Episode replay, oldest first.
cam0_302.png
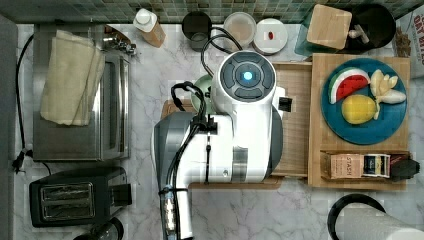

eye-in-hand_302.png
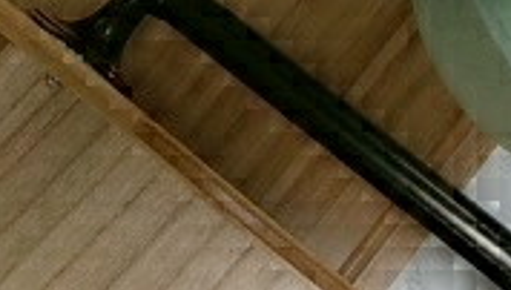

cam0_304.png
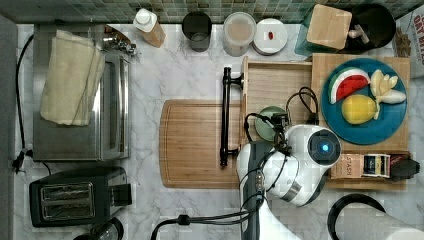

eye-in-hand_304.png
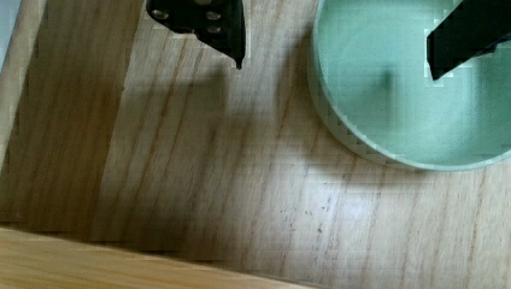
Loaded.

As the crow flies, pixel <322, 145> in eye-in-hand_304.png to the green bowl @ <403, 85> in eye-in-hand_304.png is 0.060 meters.
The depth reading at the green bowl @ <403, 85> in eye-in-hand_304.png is 0.218 meters.
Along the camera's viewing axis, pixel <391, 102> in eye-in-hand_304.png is 0.216 meters out.
